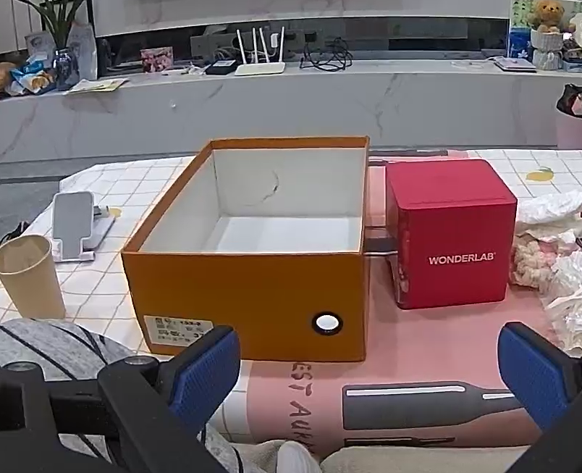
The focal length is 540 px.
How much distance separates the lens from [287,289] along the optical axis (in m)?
0.433

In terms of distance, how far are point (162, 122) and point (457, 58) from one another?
1.227 m

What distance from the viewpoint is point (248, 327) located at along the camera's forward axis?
1.505 feet

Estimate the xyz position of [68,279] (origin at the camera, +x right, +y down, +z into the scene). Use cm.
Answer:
(-27.7, 5.5, 63.0)

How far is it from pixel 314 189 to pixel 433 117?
55.82 inches

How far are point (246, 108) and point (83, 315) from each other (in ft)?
5.202

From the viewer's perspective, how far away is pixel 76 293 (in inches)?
23.70

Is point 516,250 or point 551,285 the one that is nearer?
point 551,285

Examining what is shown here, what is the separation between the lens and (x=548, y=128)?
1915mm

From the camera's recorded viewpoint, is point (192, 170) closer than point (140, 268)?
No

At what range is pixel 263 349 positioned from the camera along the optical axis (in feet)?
1.542

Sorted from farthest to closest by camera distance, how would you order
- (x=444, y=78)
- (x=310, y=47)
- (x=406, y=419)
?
(x=310, y=47) > (x=444, y=78) > (x=406, y=419)

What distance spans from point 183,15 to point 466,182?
195.3 centimetres

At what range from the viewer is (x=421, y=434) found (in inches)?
16.82

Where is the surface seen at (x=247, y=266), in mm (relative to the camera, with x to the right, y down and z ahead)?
(-35, 24, 428)

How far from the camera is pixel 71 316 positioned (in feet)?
1.858

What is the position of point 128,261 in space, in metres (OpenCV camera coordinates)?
(-0.138, 0.022, 0.444)

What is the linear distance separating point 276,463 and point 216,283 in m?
0.154

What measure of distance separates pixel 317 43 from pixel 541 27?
92.0cm

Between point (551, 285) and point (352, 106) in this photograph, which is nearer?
point (551, 285)

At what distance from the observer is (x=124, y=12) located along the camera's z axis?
2156mm

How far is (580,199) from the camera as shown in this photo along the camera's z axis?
53.9cm

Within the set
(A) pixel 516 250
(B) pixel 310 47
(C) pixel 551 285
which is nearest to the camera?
(C) pixel 551 285
